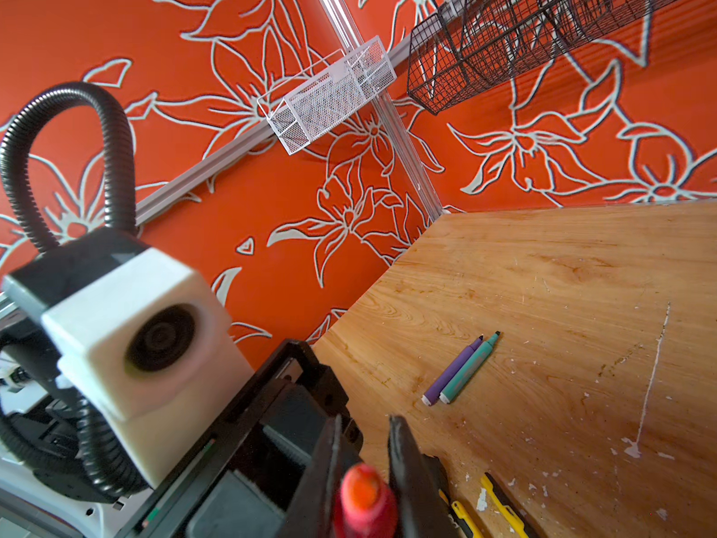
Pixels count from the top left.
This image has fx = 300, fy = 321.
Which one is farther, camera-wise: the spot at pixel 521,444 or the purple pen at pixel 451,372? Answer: purple pen at pixel 451,372
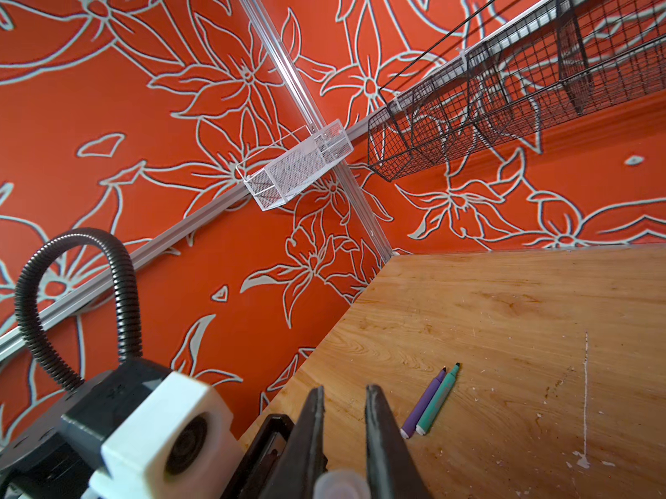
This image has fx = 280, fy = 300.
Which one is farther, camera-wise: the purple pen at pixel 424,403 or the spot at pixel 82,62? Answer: spot at pixel 82,62
